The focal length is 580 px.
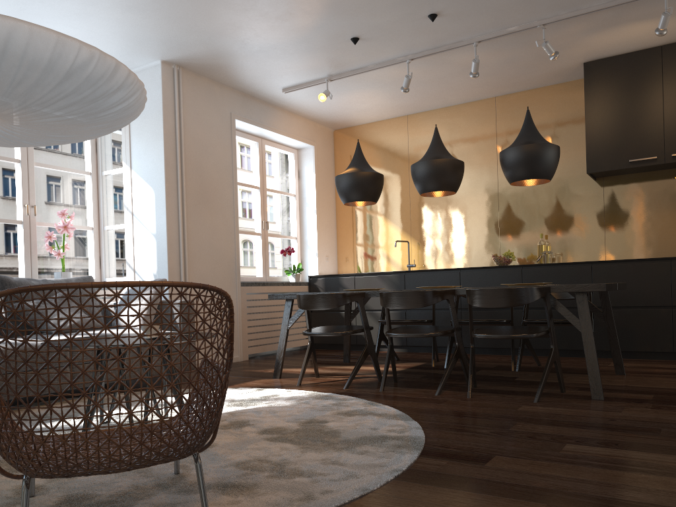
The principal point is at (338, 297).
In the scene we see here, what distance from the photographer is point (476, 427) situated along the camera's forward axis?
2.82 meters

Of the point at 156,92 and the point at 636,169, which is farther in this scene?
the point at 636,169

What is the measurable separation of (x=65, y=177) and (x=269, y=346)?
165 ft

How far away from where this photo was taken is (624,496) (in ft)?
6.04

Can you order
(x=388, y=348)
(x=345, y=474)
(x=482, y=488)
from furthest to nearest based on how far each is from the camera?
1. (x=388, y=348)
2. (x=345, y=474)
3. (x=482, y=488)

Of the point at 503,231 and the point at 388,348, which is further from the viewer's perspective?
the point at 503,231

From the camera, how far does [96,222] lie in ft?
18.7

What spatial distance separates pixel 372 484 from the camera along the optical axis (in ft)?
6.56

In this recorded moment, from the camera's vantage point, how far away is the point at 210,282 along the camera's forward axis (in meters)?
5.66

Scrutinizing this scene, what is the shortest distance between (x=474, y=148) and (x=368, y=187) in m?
2.42

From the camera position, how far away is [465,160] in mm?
6670

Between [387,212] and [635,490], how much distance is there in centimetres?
559

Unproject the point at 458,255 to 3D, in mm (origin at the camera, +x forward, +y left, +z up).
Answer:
(6739, -1391, 488)

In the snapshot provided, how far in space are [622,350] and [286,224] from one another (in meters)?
49.7

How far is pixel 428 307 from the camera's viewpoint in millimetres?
6196

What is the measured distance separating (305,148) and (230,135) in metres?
1.51

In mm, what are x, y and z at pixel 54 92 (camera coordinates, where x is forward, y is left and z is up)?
(2282, 1108, 800)

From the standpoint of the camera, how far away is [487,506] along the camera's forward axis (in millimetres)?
1793

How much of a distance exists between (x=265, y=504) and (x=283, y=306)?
4.82 m

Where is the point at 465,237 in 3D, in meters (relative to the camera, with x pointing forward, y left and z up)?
(6.69, -1.46, 0.69)

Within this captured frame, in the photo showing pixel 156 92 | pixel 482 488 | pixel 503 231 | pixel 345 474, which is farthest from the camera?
pixel 503 231

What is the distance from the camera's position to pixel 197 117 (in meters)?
5.56

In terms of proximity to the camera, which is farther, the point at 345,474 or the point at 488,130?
the point at 488,130
